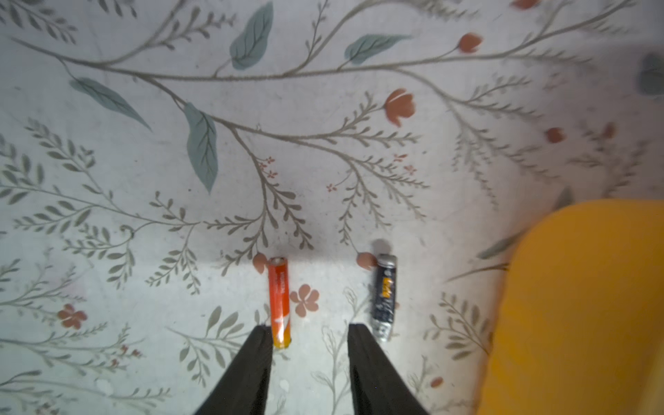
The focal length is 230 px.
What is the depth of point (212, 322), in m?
0.130
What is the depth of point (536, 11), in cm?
11.0
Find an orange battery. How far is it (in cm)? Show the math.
Location: (277, 265)
Edge pixels: (277, 257), (282, 348)
Size in the image = sqrt((282 - 277)**2 + (348 - 257)**2) = 91 px
Physical size ~ 4.7 cm
Distance = focal length * physical size / size in the image = 230 * 4.7 / 91 = 11.9 cm
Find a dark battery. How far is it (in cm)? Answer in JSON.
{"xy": [386, 271], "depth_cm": 11.8}
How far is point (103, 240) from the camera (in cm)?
12.4
